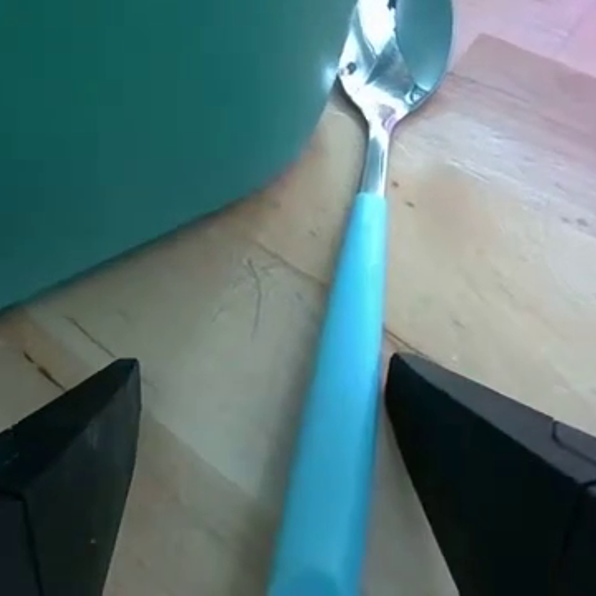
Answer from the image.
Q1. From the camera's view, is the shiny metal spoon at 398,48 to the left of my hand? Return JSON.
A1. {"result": false}

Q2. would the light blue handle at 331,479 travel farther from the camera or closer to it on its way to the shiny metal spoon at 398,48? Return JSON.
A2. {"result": "farther"}

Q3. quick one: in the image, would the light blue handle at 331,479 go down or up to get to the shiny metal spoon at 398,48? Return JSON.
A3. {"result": "up"}

